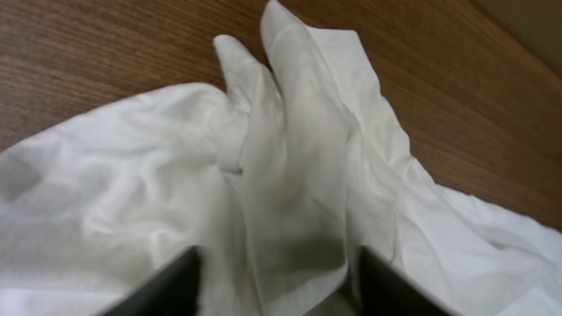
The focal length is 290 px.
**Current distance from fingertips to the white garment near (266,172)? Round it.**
3 cm.

